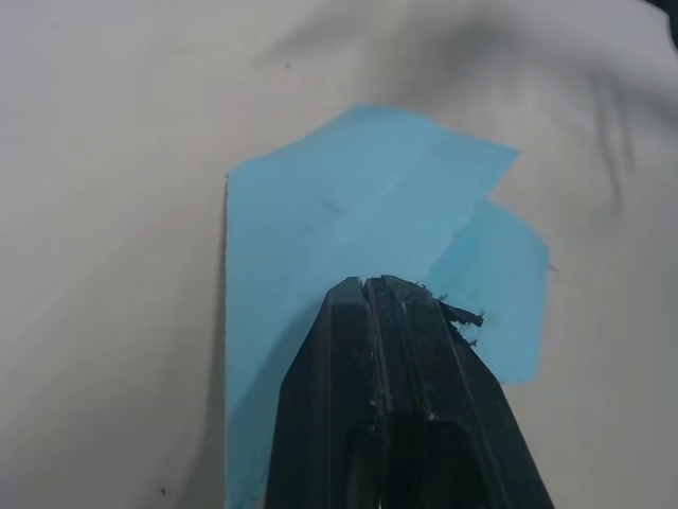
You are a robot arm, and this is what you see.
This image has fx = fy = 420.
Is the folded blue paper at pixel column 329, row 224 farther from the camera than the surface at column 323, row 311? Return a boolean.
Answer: true
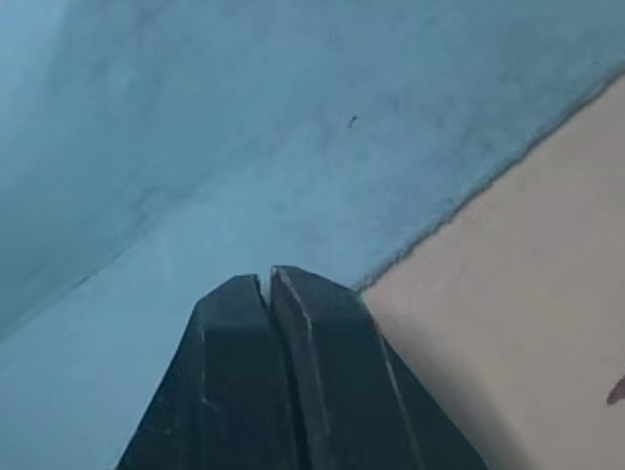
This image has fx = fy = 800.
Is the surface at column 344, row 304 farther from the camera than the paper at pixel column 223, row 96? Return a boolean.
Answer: false
